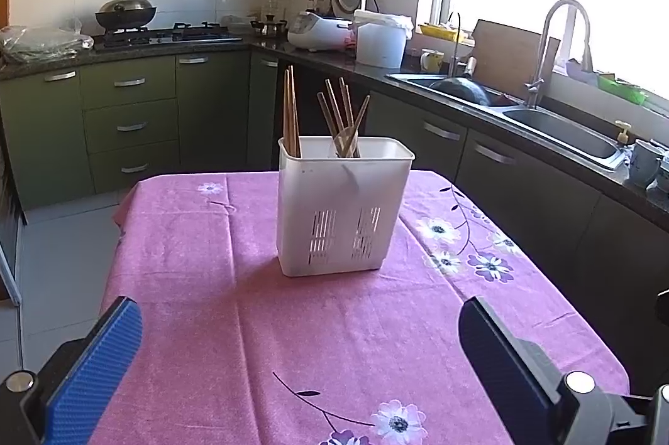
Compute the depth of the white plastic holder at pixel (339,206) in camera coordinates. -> 42.0cm
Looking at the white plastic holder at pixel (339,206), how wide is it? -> 14.1cm
